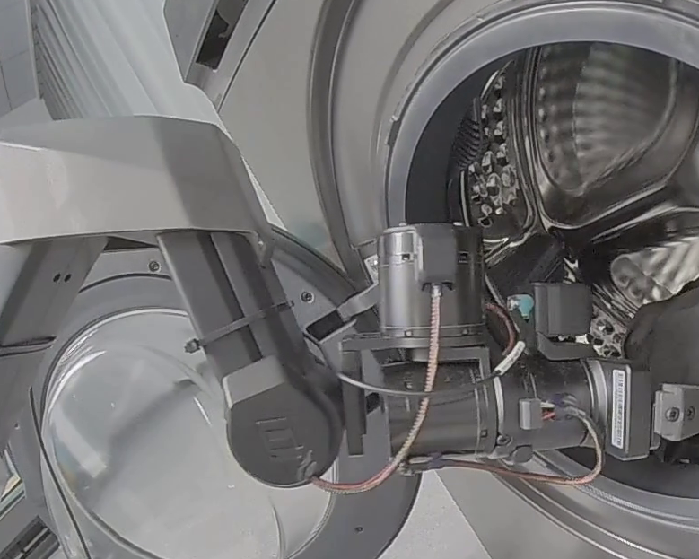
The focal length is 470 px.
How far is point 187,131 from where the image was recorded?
23.9 centimetres

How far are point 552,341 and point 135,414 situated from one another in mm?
356

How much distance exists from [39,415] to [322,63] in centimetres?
40.8

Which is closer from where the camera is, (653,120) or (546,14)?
(546,14)

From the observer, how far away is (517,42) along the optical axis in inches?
7.56

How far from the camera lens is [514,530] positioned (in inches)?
17.25

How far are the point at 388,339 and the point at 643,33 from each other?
0.575ft

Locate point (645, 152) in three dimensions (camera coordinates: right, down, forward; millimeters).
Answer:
(287, -146, 421)

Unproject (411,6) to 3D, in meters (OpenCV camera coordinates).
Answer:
(0.026, -0.142, 0.235)

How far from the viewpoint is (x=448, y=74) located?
0.761ft

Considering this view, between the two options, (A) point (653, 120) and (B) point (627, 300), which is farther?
(B) point (627, 300)

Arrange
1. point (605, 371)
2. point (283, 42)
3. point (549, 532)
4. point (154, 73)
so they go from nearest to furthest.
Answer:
1. point (605, 371)
2. point (283, 42)
3. point (549, 532)
4. point (154, 73)

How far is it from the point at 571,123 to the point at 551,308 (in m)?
0.355

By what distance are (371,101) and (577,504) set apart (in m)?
0.345

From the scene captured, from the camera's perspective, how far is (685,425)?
0.183 metres

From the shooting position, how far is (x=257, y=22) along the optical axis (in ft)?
1.063

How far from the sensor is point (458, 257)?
9.02 inches

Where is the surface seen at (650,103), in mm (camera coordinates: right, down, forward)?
(274, -188, 397)

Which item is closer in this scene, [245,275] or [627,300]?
[245,275]

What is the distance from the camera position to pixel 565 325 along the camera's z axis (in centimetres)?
23.5

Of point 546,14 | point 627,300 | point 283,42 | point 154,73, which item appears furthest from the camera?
point 154,73

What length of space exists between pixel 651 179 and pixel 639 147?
0.036 metres

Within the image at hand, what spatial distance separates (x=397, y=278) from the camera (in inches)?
9.33
